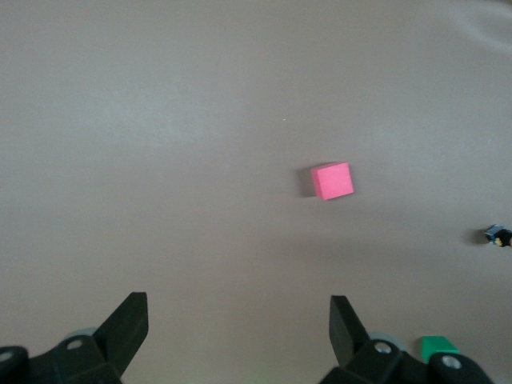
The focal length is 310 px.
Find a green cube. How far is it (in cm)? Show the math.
Pixel: (433, 344)
Endpoints: (421, 350), (450, 342)
Apparent size = √((450 − 421)² + (350 − 342)²) = 30 px
Actual size ≈ 6.2 cm
Distance = focal length × actual size / apparent size = 310 × 6.2 / 30 = 64.1 cm
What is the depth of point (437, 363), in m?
0.097
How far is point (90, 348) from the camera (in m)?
0.103
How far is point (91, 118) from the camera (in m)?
0.610
